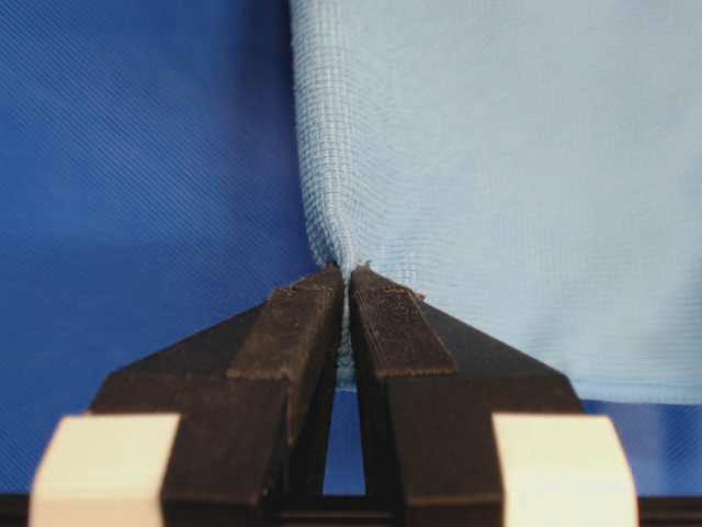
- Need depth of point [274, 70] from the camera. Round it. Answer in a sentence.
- Relative to the camera, point [274, 70] sits at a depth of 20cm.
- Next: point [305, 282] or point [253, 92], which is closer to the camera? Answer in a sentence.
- Between point [305, 282] and point [253, 92], the one more in the foreground is point [305, 282].
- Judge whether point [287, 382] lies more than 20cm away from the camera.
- No.
